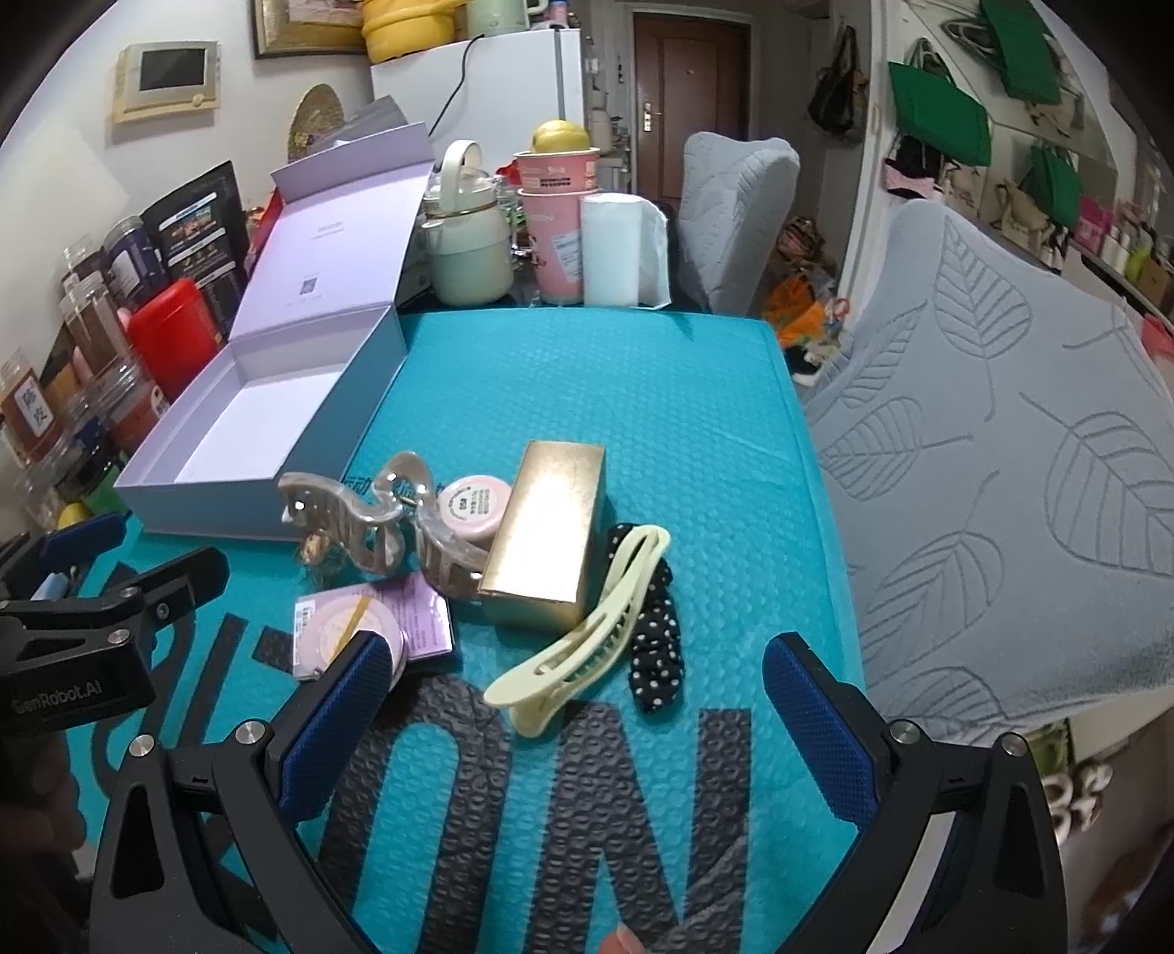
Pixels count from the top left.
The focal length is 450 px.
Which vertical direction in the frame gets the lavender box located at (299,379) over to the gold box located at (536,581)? down
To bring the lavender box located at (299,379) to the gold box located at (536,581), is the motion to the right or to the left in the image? right
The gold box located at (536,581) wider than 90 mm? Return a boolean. false
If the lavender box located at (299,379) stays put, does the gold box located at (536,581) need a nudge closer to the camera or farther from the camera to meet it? farther
